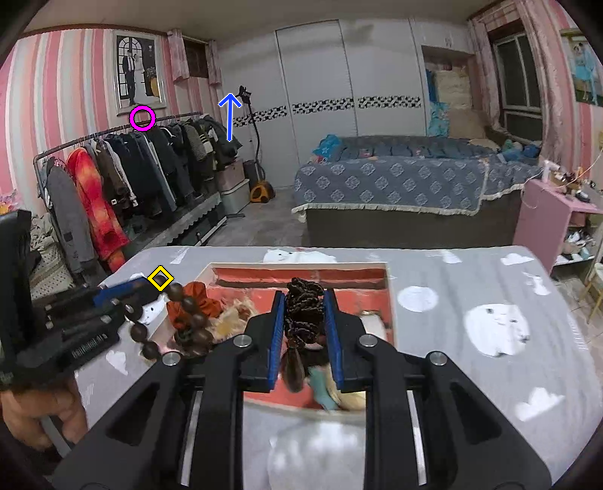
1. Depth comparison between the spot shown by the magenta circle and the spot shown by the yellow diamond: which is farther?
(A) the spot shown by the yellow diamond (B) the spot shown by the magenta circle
(B) the spot shown by the magenta circle
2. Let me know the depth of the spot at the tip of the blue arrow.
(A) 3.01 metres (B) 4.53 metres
(A) 3.01 metres
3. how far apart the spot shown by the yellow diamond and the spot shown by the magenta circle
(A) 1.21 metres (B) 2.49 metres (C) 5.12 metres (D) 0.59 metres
(B) 2.49 metres
